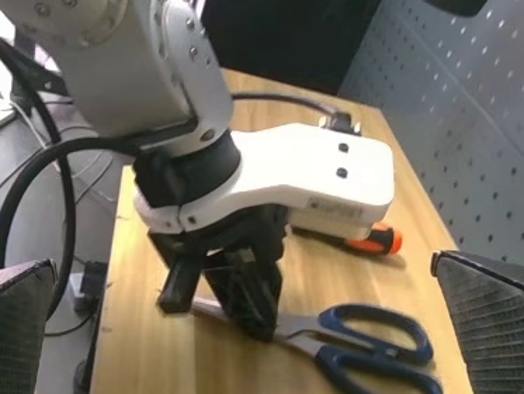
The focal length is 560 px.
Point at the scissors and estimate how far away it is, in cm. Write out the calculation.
Location: (319, 334)
Edges: (296, 315), (440, 388)
Size in pixels = √((440 − 296)² + (388 − 315)²) = 161 px
True size ≈ 9.3 cm
Distance = focal length × true size ÷ size in pixels = 560 × 9.3 ÷ 161 = 32.3 cm
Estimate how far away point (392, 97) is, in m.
0.63
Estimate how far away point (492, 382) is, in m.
0.09
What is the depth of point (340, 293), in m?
0.38
